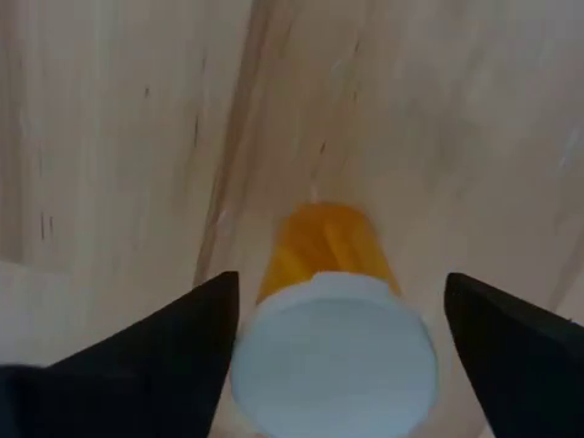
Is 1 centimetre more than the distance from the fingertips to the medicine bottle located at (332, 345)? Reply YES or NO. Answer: NO
